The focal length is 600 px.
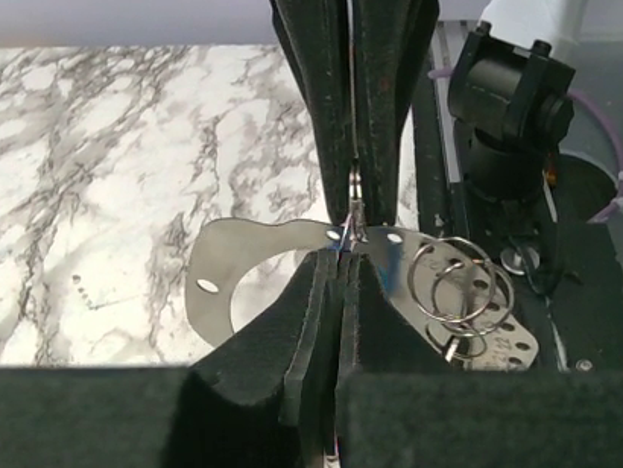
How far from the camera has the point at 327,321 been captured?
3.95 inches

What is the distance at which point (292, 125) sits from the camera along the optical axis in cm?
61.1

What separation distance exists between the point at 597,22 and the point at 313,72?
68.4 cm

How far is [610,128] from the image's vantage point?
0.56m

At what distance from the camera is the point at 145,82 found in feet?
2.27

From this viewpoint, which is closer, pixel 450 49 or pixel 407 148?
pixel 407 148

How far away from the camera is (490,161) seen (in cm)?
46.9

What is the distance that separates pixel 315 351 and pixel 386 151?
77mm

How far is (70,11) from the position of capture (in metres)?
0.76

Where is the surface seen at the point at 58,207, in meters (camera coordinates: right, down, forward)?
(-0.225, -0.025, 0.555)

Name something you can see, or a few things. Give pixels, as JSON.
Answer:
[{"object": "keys", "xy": [230, 272]}, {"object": "keyring", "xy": [462, 284]}]

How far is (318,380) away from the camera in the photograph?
7.5cm

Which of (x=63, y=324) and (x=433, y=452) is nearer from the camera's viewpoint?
(x=433, y=452)

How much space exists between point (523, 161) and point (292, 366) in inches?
16.64

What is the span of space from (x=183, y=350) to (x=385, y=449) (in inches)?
16.68

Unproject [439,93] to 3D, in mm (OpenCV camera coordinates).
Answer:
(141, -154, 634)

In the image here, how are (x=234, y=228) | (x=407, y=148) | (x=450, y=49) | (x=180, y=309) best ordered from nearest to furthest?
(x=234, y=228) < (x=180, y=309) < (x=407, y=148) < (x=450, y=49)

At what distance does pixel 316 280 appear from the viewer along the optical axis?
12.0 cm
